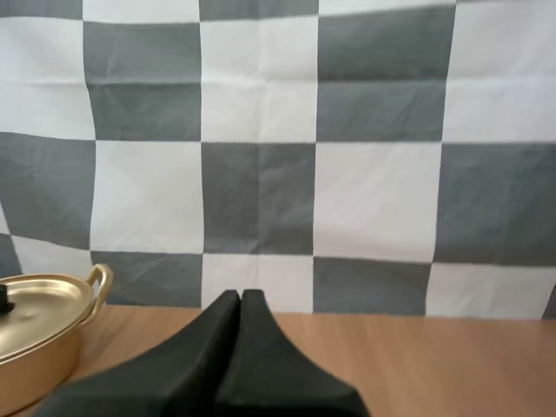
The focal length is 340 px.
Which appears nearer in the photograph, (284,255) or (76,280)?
(76,280)

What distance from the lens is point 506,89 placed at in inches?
15.66

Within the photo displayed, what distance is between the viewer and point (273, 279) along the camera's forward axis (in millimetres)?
478

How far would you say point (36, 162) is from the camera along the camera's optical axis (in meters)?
0.482

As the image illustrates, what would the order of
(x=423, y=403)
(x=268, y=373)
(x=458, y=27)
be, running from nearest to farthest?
(x=268, y=373) → (x=423, y=403) → (x=458, y=27)

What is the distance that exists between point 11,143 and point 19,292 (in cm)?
22.9

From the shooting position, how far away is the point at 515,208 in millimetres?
416

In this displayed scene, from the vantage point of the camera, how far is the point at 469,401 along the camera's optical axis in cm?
32.3

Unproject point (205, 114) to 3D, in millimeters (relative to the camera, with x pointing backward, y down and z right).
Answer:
(-457, -133, -101)

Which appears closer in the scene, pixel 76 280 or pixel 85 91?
pixel 76 280

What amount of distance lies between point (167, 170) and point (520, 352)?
502mm

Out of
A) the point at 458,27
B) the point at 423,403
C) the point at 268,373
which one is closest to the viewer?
the point at 268,373

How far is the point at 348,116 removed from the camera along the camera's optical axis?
436mm

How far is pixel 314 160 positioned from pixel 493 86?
0.232 m

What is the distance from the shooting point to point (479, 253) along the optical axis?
436 mm

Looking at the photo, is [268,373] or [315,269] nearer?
[268,373]

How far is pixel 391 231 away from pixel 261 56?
11.33 inches

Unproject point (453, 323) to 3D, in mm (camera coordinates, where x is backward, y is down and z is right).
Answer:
(-450, 151, 235)

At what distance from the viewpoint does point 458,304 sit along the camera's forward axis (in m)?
0.460

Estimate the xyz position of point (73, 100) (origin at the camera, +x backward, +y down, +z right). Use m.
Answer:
(-0.467, -0.157, -0.289)

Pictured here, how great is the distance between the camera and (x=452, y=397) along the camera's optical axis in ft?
1.077

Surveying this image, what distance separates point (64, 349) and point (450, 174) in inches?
18.71

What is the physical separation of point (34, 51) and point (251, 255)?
0.409 metres
